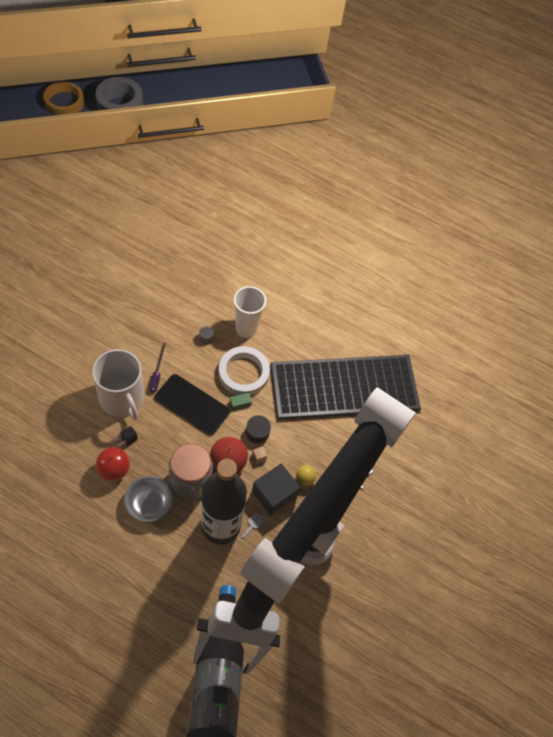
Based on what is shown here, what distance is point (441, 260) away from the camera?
1829 millimetres

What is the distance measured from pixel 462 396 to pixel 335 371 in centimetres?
27.7

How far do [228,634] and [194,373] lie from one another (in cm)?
61.2

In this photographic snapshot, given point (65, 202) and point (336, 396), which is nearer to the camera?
point (336, 396)

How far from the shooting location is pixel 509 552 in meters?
1.510

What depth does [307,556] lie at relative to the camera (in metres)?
1.433

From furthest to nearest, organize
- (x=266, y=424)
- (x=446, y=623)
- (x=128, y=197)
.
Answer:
(x=128, y=197) → (x=266, y=424) → (x=446, y=623)

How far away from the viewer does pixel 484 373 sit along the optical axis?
1.694 meters

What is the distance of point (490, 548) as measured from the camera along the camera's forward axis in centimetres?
151.0

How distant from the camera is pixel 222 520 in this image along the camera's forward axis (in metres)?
1.333

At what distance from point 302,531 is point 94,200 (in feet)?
3.488

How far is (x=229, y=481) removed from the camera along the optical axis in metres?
1.231

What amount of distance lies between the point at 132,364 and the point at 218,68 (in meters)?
0.924

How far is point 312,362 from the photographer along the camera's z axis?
165.1cm

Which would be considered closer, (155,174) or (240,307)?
(240,307)

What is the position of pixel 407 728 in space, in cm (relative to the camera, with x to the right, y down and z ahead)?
(22.6, 61.8, 134.5)

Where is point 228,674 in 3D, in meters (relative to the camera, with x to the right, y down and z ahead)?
(-0.075, 0.481, 1.230)
